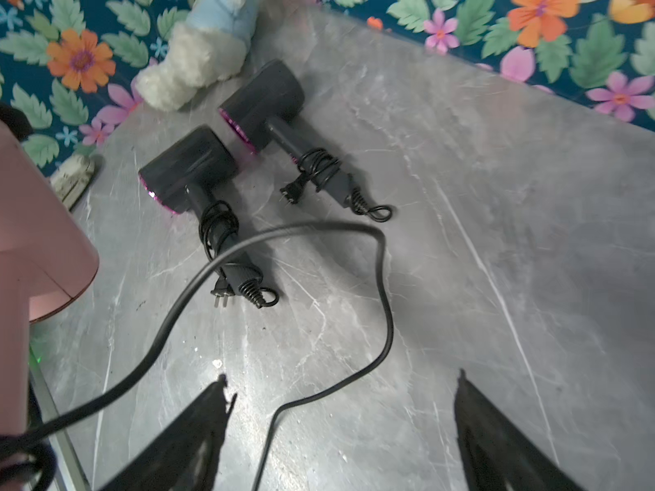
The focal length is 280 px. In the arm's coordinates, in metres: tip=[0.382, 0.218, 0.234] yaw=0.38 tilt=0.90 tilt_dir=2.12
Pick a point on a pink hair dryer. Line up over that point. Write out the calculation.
Pink hair dryer: pixel (10, 257)
Where the gripper would land: (376, 380)
Error right in the image: about -0.196 m
Error up in the image: about 0.063 m
Image right, in the arm's axes = (cos(yaw), sin(yaw)) = (cos(0.38), sin(0.38)) = (0.929, 0.371)
Image up, in the arm's axes = (-sin(yaw), cos(yaw)) = (-0.371, 0.929)
Move = error right * image right + error up * image up = -0.196 * (0.929, 0.371) + 0.063 * (-0.371, 0.929) = (-0.205, -0.014) m
Target = tip + move = (0.382, 0.218) + (-0.205, -0.014) = (0.177, 0.204) m
Distance to move = sqrt((-0.205)^2 + (-0.014)^2) = 0.205 m
Lined up to begin with (within 0.02 m)? 0.205 >= 0.02, so no
